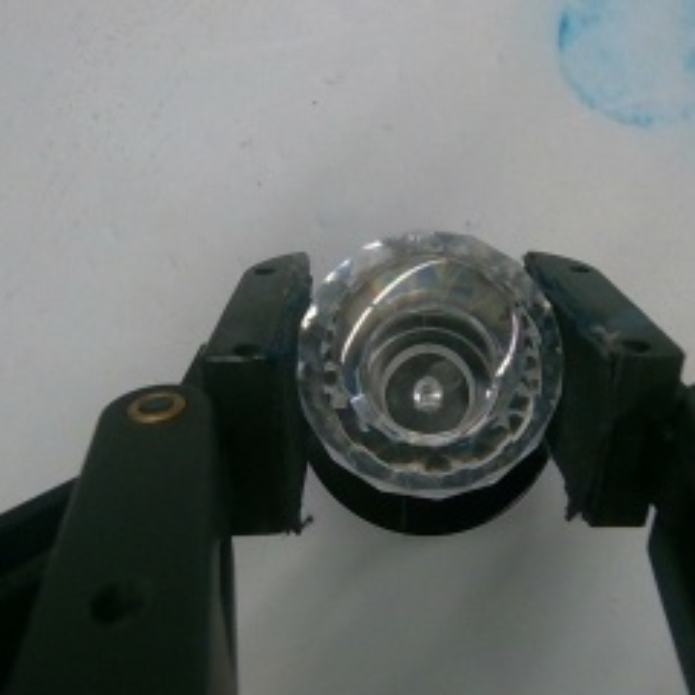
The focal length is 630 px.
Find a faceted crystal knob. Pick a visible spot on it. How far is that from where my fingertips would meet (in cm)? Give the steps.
Where the fingertips would meet: pixel (413, 321), depth ≈ 10.8 cm
Faceted crystal knob: pixel (430, 334), depth ≈ 9.2 cm
Ahead = object depth - fingertip depth = 9.2 - 10.8 = -1.6 cm
Right of the fingertips ≈ 0.2 cm
Down from the fingertips ≈ 0.3 cm
Straight-line distance = sqrt(ahead^2 + right^2 + down^2) = sqrt((-1.6)^2 + 0.2^2 + 0.3^2) = 1.6 cm
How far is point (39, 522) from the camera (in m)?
0.072
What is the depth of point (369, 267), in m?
0.094
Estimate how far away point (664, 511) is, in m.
0.082
